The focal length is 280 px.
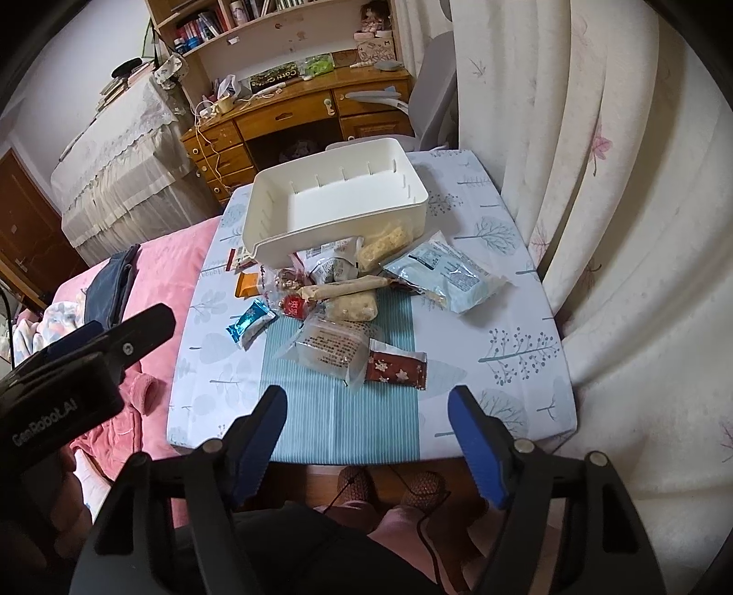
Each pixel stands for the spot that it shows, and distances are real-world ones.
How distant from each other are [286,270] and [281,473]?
0.869 m

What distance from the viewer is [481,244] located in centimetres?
46.0

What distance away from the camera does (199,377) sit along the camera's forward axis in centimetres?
41.9

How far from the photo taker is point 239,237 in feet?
1.866

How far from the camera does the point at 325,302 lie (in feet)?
1.244

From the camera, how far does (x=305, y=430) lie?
357 mm

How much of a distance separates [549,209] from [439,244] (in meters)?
0.186

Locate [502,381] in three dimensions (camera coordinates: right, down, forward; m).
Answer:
(0.185, 0.091, 0.348)

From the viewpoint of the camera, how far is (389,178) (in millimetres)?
578

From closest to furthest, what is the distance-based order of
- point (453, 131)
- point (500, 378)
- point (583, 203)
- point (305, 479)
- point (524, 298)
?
point (583, 203) < point (500, 378) < point (524, 298) < point (453, 131) < point (305, 479)

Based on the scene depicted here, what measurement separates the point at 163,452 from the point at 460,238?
2.679ft

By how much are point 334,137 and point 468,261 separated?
1652mm

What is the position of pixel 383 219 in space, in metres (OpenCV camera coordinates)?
(0.024, -0.149, 0.424)

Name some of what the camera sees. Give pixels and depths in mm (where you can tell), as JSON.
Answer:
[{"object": "empty white bin", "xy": [412, 202]}, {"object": "pale blue pack", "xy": [447, 275], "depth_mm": 382}, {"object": "clear-wrapped cake", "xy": [330, 343]}, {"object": "blue packet", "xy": [250, 321], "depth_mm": 432}, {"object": "dark red starred bar", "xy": [396, 369], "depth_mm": 357}]

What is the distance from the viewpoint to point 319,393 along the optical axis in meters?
0.379

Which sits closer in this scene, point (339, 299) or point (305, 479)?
point (339, 299)

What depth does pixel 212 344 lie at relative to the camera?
446 millimetres

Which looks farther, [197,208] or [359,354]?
[197,208]
